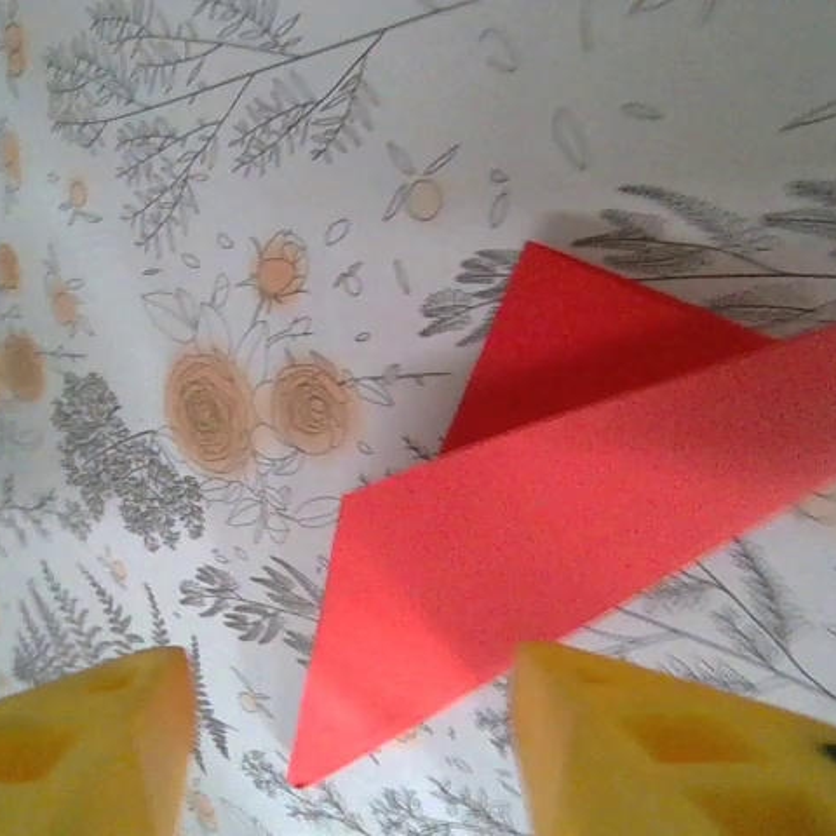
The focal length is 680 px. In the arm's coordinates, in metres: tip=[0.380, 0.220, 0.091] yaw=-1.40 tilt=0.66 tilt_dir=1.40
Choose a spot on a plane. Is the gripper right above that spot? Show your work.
Plane: pixel (601, 540)
Spot straight below the gripper: (520, 534)
Error right in the image ≈ 0.015 m
Error up in the image ≈ 0.001 m
Image right, in the arm's axes = (cos(yaw), sin(yaw)) = (cos(-1.40), sin(-1.40)) = (0.170, -0.985)
Image up, in the arm's axes = (-sin(yaw), cos(yaw)) = (0.985, 0.170)
Move = error right × image right + error up × image up = 0.015 × (0.170, -0.985) + 0.001 × (0.985, 0.170) = (0.004, -0.015) m
New position = tip + move = (0.380, 0.220) + (0.004, -0.015) = (0.384, 0.205) m
Length of the move = √(0.004² + (-0.015)²) = 0.016 m
Lined up (within 0.02 m)? 0.016 < 0.02, so yes
